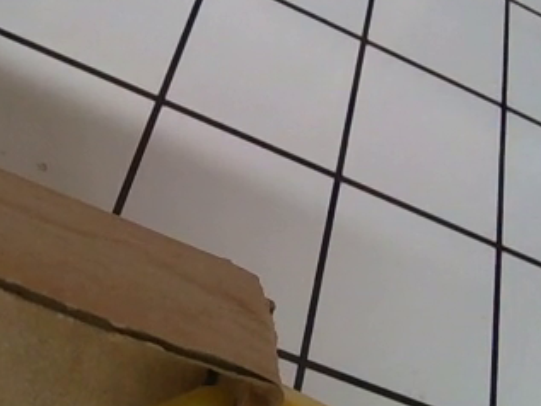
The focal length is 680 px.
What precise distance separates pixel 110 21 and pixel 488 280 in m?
0.239

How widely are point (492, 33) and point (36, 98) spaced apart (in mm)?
304

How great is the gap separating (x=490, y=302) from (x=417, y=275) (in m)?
0.044

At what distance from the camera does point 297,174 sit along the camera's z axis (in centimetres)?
34.3

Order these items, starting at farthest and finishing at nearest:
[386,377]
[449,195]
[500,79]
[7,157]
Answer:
1. [500,79]
2. [449,195]
3. [386,377]
4. [7,157]

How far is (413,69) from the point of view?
41.0cm

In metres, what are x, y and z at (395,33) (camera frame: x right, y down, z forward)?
(0.076, -0.105, 0.417)

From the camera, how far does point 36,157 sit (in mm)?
291

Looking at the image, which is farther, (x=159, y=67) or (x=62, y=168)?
(x=159, y=67)

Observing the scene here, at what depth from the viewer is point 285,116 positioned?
355 mm

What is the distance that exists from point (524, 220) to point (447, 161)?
56 mm

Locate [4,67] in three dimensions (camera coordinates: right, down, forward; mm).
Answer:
(-123, -63, 302)

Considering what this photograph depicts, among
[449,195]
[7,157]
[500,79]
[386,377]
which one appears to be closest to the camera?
[7,157]

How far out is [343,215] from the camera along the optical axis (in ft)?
1.129

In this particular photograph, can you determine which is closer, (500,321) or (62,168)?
(62,168)

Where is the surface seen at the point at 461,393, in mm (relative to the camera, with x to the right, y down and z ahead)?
(90, 90, 329)

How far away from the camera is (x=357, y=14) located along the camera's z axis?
0.411m

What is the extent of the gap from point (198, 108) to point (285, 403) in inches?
10.42

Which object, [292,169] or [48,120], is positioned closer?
[48,120]

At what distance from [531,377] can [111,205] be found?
22.5 centimetres

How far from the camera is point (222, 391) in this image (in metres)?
0.087

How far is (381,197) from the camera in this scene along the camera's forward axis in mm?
359

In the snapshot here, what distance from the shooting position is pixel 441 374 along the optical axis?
0.329m
